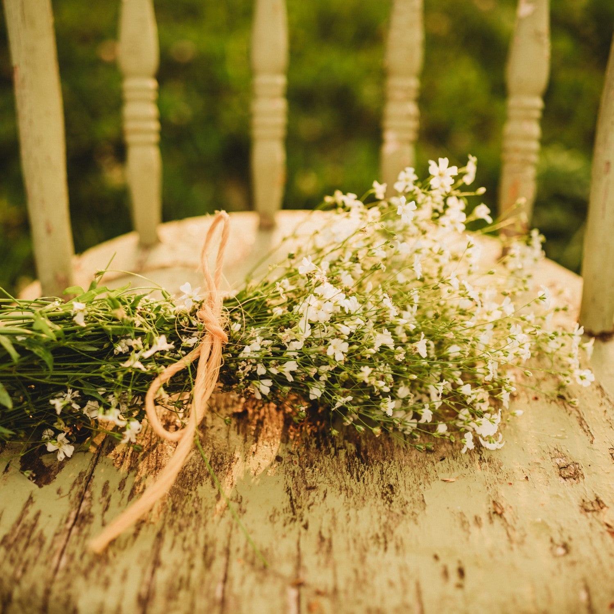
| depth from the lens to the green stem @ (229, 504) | 33.9 cm |
